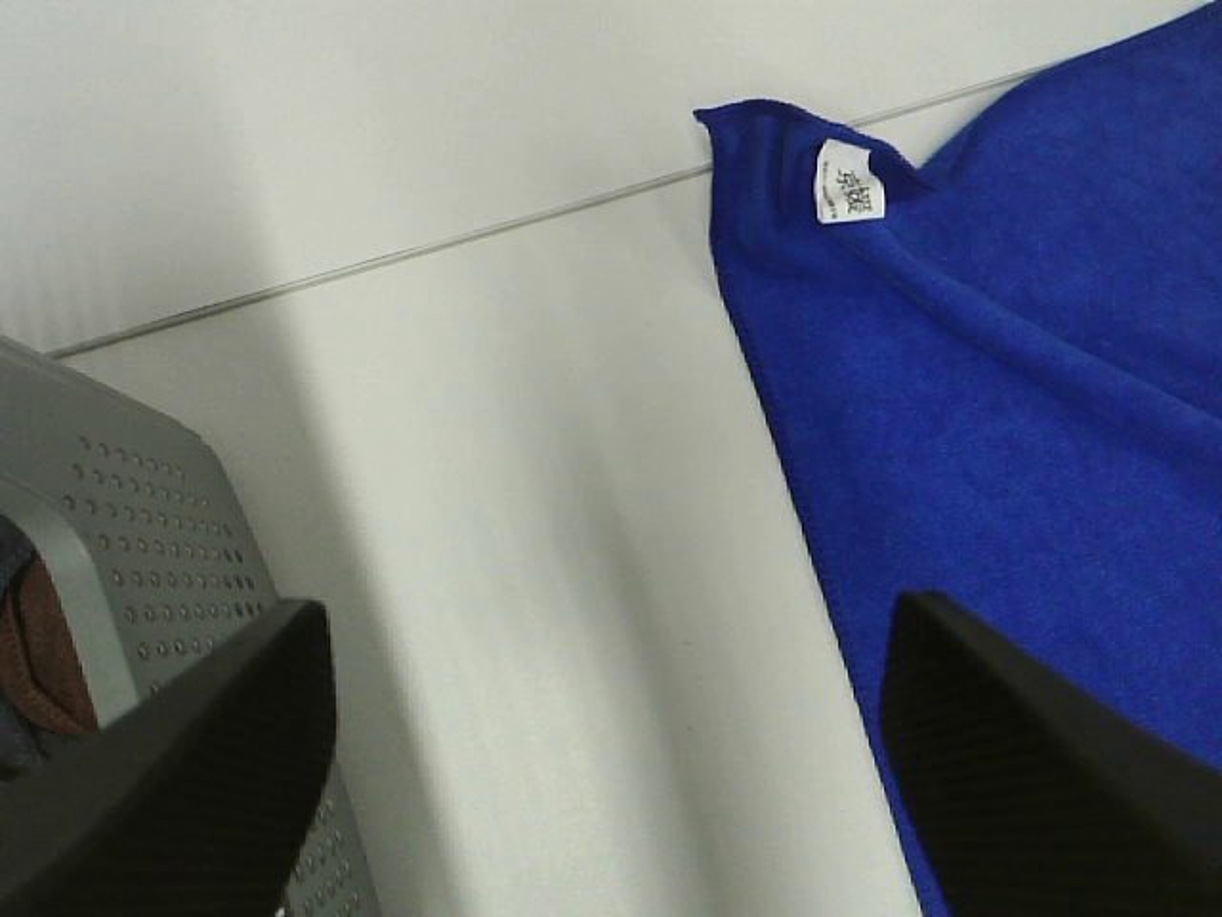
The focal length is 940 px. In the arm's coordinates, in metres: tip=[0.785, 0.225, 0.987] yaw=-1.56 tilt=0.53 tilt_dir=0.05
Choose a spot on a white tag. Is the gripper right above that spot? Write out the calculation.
White tag: pixel (850, 195)
Spot straight below the gripper: (608, 601)
Error right in the image ≈ 0.101 m
Error up in the image ≈ 0.171 m
Image right, in the arm's axes = (cos(yaw), sin(yaw)) = (cos(-1.56), sin(-1.56)) = (0.011, -1.000)
Image up, in the arm's axes = (-sin(yaw), cos(yaw)) = (1.000, 0.011)
Move = error right × image right + error up × image up = 0.101 × (0.011, -1.000) + 0.171 × (1.000, 0.011) = (0.172, -0.099) m
Target = tip + move = (0.785, 0.225) + (0.172, -0.099) = (0.957, 0.126) m
Length of the move = √(0.172² + (-0.099)²) = 0.198 m
Lined up (within 0.02 m)? 0.198 ≥ 0.02, so no
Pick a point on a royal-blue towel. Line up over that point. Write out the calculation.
Royal-blue towel: pixel (986, 363)
Spot straight below the gripper: (608, 601)
Error right in the image ≈ 0.155 m
Error up in the image ≈ 0.099 m
Image right, in the arm's axes = (cos(yaw), sin(yaw)) = (cos(-1.56), sin(-1.56)) = (0.011, -1.000)
Image up, in the arm's axes = (-sin(yaw), cos(yaw)) = (1.000, 0.011)
Move = error right × image right + error up × image up = 0.155 × (0.011, -1.000) + 0.099 × (1.000, 0.011) = (0.101, -0.154) m
Target = tip + move = (0.785, 0.225) + (0.101, -0.154) = (0.886, 0.071) m
Length of the move = √(0.101² + (-0.154)²) = 0.184 m
Lined up before the move (within 0.02 m)? 0.184 ≥ 0.02, so no
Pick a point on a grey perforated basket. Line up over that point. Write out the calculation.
Grey perforated basket: pixel (125, 501)
Spot straight below the gripper: (608, 601)
Error right in the image ≈ -0.135 m
Error up in the image ≈ 0.029 m
Image right, in the arm's axes = (cos(yaw), sin(yaw)) = (cos(-1.56), sin(-1.56)) = (0.011, -1.000)
Image up, in the arm's axes = (-sin(yaw), cos(yaw)) = (1.000, 0.011)
Move = error right × image right + error up × image up = -0.135 × (0.011, -1.000) + 0.029 × (1.000, 0.011) = (0.028, 0.135) m
Target = tip + move = (0.785, 0.225) + (0.028, 0.135) = (0.813, 0.360) m
Length of the move = √(0.028² + 0.135²) = 0.138 m
Lined up before the move (within 0.02 m)? 0.138 ≥ 0.02, so no
